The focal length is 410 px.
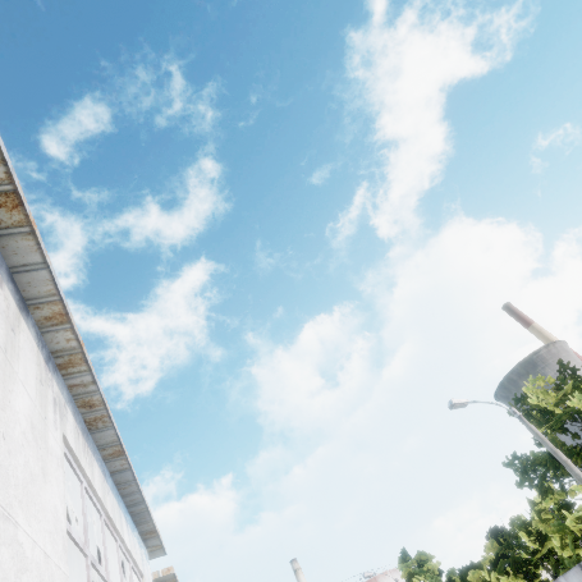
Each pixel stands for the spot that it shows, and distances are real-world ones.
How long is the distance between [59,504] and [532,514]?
30.7 m

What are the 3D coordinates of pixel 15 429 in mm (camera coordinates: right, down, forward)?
(-2406, 1206, 3401)

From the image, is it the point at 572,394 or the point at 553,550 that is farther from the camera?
the point at 553,550

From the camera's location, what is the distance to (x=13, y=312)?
4.17 meters

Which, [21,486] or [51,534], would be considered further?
[51,534]

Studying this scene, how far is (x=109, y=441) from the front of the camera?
6879mm

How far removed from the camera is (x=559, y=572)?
24.9m

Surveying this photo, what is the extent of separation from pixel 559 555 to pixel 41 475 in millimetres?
31380

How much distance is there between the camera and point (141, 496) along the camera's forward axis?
27.3 ft

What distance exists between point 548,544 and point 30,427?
34.6m

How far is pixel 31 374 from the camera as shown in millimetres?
4238

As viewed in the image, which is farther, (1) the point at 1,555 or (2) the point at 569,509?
(2) the point at 569,509

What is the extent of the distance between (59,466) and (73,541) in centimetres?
93

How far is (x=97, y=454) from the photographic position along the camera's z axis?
681cm

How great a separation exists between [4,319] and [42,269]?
90 cm

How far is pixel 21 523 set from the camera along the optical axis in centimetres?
301

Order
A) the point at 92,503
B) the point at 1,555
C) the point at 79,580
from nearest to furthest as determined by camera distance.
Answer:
the point at 1,555 < the point at 92,503 < the point at 79,580

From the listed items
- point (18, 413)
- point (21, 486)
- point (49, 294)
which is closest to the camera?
point (21, 486)

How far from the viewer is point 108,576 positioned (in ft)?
18.3

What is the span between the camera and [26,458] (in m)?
3.46

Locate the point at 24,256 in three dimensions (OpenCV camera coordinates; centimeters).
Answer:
(-299, -38, 440)

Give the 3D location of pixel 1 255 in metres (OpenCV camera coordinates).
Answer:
(-3.17, -0.39, 4.28)

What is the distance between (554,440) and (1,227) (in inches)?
1081
